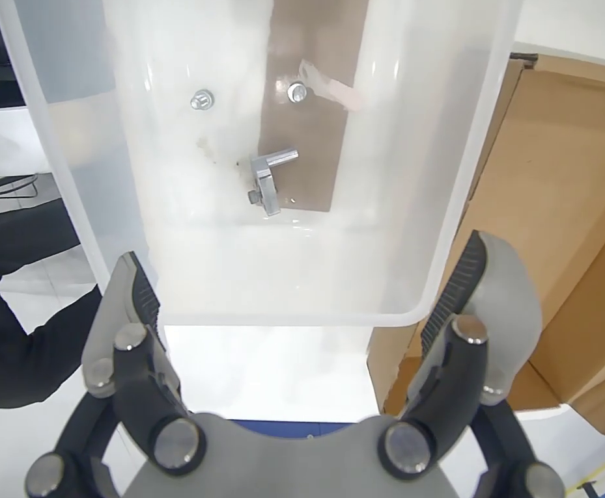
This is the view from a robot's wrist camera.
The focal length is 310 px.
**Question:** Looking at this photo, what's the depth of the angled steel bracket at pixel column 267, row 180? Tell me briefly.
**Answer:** Looks like 22.0 cm.

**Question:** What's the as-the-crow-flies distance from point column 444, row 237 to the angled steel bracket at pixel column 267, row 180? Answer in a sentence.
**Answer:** It comes to 12.0 cm.

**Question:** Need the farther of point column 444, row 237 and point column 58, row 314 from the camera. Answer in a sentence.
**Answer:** Point column 58, row 314 is more distant.

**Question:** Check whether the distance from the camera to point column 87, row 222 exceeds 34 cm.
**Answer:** No

